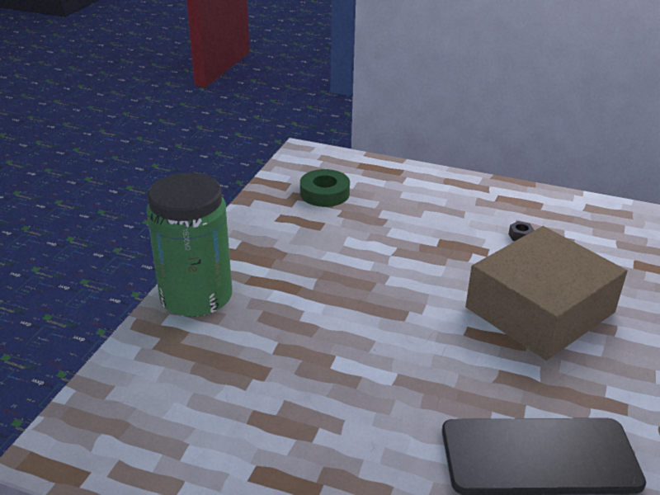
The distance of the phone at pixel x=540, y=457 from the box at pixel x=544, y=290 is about 6.9 in.
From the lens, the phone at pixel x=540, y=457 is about 25.2 in away.
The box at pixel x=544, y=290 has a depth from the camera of 29.5 in.
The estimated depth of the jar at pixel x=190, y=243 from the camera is 29.0 in.
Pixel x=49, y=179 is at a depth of 96.1 in.
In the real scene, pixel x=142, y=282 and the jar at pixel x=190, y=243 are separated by 52.0 in, point to point.
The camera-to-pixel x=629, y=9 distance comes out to 47.0 in.
